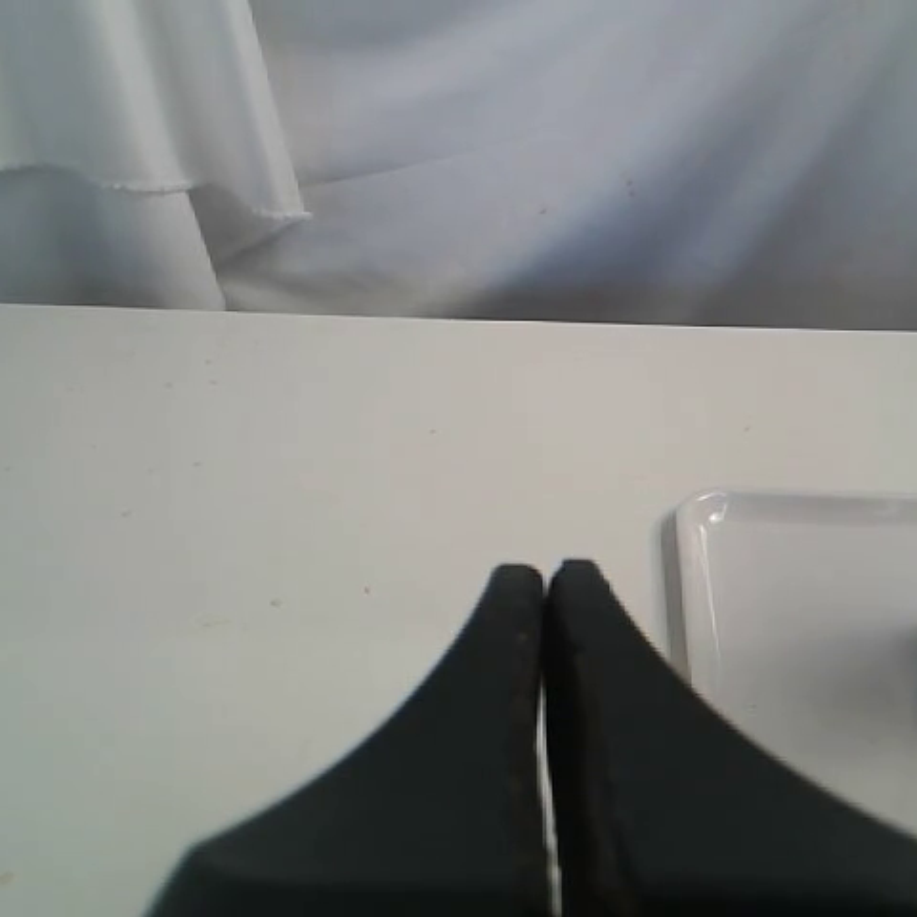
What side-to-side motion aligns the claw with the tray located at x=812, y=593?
12.8cm to the right
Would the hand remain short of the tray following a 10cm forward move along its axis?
Yes
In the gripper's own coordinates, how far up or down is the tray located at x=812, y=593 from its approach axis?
16.3cm down
